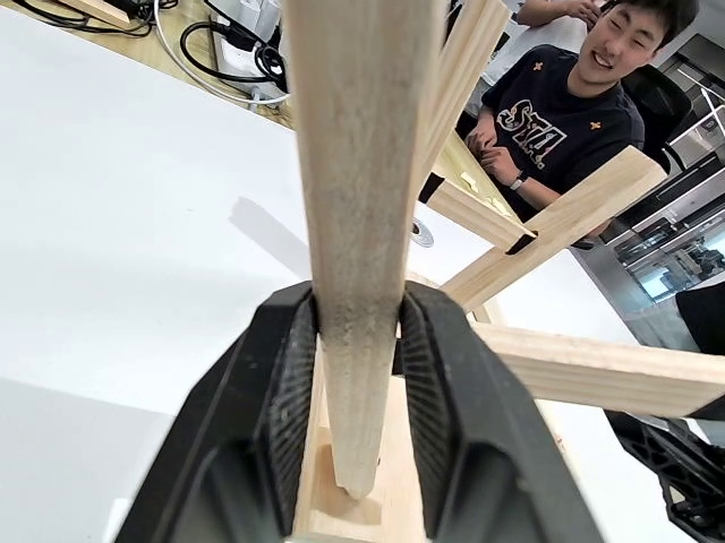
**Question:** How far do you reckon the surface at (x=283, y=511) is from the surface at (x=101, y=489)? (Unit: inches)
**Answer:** 5.9 in.

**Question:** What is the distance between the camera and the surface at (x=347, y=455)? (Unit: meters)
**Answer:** 0.147 m.

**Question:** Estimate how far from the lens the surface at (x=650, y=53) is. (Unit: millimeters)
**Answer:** 838 mm.

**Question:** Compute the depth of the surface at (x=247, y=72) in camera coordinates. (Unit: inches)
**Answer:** 17.5 in.

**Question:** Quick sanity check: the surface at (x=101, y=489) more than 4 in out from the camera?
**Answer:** Yes.

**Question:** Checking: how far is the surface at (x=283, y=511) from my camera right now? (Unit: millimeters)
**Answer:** 63 mm.

